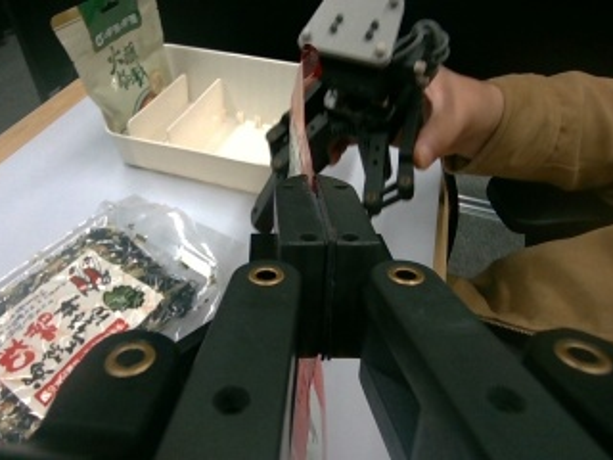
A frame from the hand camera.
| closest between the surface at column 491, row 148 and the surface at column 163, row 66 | surface at column 491, row 148 |
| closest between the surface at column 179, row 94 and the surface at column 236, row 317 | surface at column 236, row 317 |
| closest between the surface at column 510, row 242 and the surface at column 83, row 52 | surface at column 83, row 52 |
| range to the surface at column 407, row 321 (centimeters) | 6.7 |
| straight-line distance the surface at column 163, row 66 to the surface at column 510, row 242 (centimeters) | 122.0 |
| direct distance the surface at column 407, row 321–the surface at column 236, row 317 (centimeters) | 2.7 |
